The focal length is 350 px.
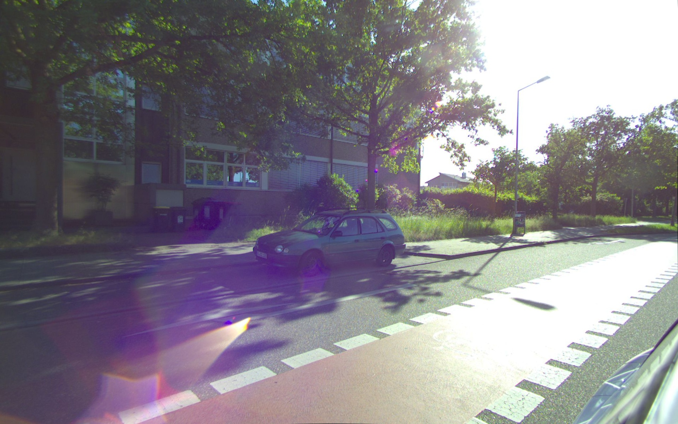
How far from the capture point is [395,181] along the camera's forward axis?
30.1 metres

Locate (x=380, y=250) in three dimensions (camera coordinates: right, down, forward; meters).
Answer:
(1.19, 1.08, 9.18)

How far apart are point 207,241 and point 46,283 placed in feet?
18.6

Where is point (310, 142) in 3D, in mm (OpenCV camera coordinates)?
(-1624, -4303, 24144)

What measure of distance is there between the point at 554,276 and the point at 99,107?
9.71 m

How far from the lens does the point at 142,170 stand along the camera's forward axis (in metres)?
18.1

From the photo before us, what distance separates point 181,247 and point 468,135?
15.6 m

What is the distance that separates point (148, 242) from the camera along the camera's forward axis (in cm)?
1090

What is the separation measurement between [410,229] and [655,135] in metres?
27.2

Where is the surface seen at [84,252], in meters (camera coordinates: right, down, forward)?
(-6.17, 1.06, 8.66)

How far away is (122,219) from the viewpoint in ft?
55.2

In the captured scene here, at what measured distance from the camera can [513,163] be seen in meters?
23.1

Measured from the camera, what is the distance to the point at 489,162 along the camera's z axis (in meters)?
24.5

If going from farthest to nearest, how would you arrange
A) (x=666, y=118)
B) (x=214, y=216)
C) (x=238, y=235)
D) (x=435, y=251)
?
1. (x=666, y=118)
2. (x=214, y=216)
3. (x=238, y=235)
4. (x=435, y=251)

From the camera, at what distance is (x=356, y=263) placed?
940cm

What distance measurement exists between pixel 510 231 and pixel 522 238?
12.1 ft

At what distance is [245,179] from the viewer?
69.7ft

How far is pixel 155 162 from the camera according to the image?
18.5 metres

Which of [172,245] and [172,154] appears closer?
[172,245]

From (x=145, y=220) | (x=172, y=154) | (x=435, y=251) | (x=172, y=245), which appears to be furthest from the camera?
(x=172, y=154)

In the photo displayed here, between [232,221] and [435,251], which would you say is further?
[232,221]

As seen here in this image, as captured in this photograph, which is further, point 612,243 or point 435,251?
point 612,243

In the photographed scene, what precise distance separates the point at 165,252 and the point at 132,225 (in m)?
6.21
